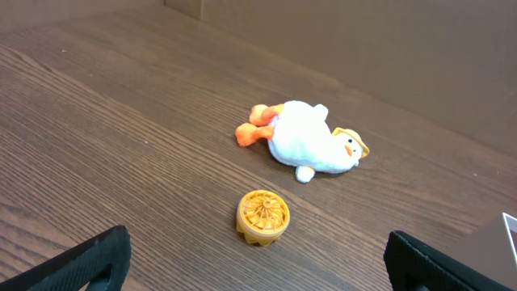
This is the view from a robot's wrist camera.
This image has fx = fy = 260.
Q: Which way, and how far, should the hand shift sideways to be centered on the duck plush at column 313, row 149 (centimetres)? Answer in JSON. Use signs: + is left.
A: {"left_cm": -6.3}
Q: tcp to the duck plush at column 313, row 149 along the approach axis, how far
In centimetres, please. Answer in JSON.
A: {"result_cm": 20.6}
